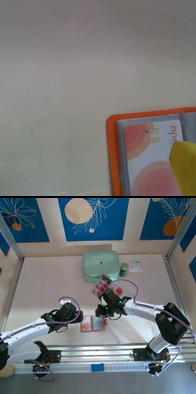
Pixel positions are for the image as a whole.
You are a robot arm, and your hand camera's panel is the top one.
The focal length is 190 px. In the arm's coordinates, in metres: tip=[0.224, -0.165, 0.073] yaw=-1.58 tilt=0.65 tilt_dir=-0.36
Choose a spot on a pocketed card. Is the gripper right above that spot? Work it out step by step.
Pocketed card: pixel (147, 153)
Spot straight below the gripper: (60, 136)
Offset right in the image ≈ 0.074 m
Offset up in the image ≈ -0.016 m
Image right, in the arm's axes = (cos(yaw), sin(yaw)) = (cos(-1.58), sin(-1.58)) = (-0.009, -1.000)
Image up, in the arm's axes = (-sin(yaw), cos(yaw)) = (1.000, -0.009)
Move = offset right × image right + offset up × image up = 0.074 × (-0.009, -1.000) + (-0.016) × (1.000, -0.009) = (-0.017, -0.074) m
Target = tip + move = (0.224, -0.165) + (-0.017, -0.074) = (0.207, -0.239) m
Length of the move = √((-0.017)² + (-0.074)²) = 0.076 m
Lined up (within 0.02 m)? 0.076 ≥ 0.02, so no
